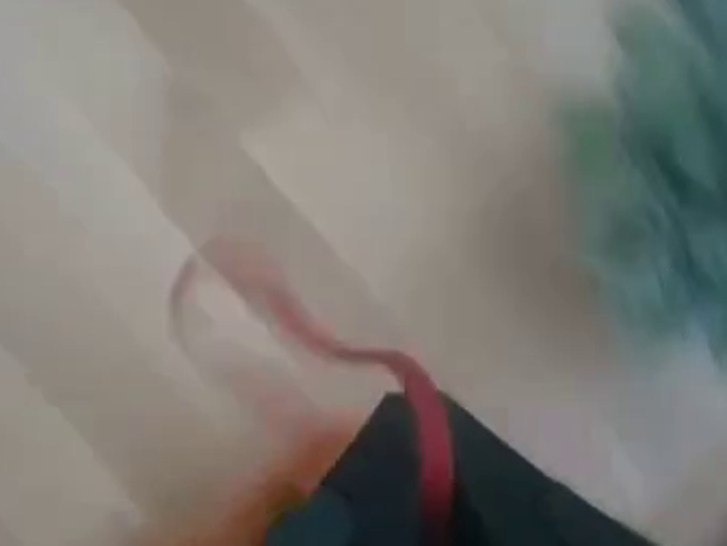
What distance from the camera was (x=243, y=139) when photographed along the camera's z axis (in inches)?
13.04

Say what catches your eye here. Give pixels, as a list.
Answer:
- red rubber band [291,334]

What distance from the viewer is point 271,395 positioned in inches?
12.42

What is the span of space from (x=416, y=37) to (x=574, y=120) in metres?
0.104

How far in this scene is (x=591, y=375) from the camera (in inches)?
13.72

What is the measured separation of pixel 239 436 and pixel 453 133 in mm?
178

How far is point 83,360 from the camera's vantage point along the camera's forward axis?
0.988 ft

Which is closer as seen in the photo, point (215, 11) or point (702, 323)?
point (702, 323)

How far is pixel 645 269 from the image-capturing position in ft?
0.867

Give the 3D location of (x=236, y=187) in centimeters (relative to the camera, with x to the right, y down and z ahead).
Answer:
(-5.9, -3.9, 32.7)

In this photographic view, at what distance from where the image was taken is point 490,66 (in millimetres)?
363

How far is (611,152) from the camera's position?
26.6cm

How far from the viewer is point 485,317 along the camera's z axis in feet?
1.122

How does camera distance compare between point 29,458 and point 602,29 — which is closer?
point 29,458

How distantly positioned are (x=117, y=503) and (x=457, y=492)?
0.258 metres

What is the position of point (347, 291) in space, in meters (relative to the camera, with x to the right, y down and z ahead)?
(-0.008, 0.009, 0.330)

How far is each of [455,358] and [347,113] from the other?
12.8 centimetres

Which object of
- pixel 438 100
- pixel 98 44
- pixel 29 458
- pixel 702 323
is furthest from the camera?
pixel 438 100
